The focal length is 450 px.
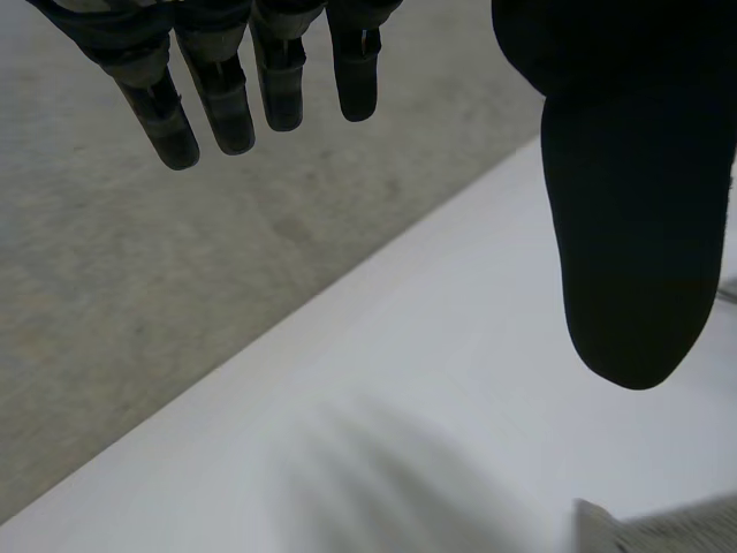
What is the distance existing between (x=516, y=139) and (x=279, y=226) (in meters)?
0.482

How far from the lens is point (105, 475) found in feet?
1.613

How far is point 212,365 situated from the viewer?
61.2cm

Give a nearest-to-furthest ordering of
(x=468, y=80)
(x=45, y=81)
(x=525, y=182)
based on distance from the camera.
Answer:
(x=45, y=81), (x=525, y=182), (x=468, y=80)

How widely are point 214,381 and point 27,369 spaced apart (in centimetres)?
20.8

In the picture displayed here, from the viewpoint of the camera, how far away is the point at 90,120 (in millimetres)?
526

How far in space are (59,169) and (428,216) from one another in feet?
1.680

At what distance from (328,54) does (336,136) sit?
0.116m

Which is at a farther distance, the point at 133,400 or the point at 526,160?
the point at 526,160

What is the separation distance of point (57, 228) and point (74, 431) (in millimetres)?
244

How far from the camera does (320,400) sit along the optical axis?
40.4cm

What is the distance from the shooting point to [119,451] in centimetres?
53.1

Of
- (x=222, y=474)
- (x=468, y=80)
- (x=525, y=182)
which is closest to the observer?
(x=222, y=474)

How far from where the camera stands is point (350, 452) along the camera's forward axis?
1.072 ft

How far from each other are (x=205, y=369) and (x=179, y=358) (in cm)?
3.7

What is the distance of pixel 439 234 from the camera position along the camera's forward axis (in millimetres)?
641

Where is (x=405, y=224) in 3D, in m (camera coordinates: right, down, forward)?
(0.059, -0.092, 0.738)

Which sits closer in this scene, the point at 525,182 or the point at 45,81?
the point at 45,81

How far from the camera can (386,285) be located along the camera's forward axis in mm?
569

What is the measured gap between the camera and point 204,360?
1.992ft

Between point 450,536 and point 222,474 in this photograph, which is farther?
point 222,474

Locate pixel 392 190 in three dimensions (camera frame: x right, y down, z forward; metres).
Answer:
(0.036, -0.143, 0.722)

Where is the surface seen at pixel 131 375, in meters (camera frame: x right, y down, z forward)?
(-0.301, 0.120, 0.568)
